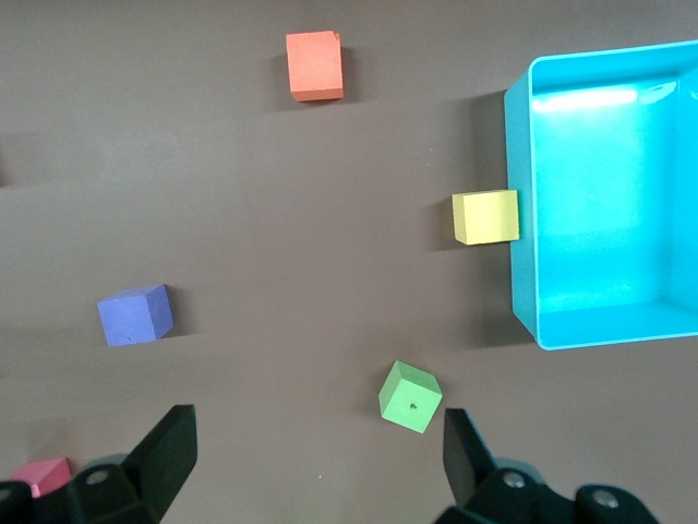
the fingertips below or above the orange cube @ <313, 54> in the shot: below
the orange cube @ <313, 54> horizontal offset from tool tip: 3 centimeters left
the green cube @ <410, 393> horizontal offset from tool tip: 9 centimeters right
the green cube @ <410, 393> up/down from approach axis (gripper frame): 15 centimeters down
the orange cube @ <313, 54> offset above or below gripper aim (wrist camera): 26 centimeters up
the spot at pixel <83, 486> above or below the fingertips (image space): below
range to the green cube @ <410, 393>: 54 centimeters
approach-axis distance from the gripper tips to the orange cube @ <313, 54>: 34 centimeters
